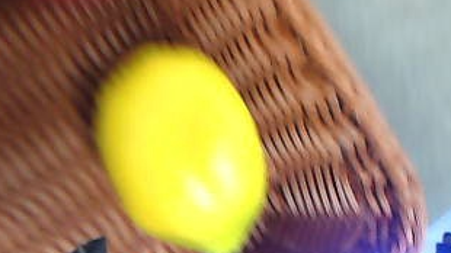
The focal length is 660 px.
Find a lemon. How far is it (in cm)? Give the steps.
Position in the image: (179, 147)
Edges: (114, 186), (253, 120)
Apparent size = sqrt((253 - 114)^2 + (186 - 120)^2) = 154 px
True size ≈ 5.4 cm
Depth = focal length * true size / apparent size = 660 * 5.4 / 154 = 23.1 cm
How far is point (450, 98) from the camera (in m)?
0.341
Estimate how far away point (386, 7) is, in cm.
33.6
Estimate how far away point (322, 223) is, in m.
0.274
